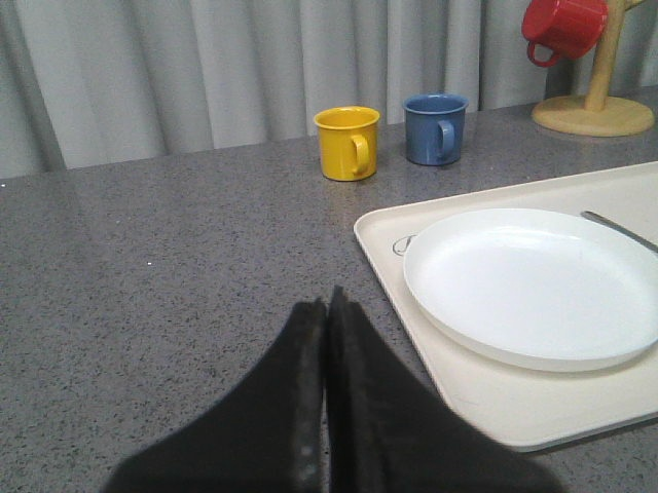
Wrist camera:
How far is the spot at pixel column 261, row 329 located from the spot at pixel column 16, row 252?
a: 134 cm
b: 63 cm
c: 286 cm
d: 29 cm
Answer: d: 29 cm
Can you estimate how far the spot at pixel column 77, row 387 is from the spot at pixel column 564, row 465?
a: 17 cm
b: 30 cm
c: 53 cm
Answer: b: 30 cm
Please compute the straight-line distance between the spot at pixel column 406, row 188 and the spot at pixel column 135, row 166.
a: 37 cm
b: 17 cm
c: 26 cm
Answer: a: 37 cm
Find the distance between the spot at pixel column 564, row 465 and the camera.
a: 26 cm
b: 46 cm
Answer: a: 26 cm
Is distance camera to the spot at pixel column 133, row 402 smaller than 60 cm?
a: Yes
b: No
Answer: a: Yes
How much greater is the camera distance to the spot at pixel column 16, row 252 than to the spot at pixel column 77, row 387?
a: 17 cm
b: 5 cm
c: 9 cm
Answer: a: 17 cm
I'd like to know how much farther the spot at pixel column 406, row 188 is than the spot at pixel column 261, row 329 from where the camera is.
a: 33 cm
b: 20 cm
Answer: b: 20 cm
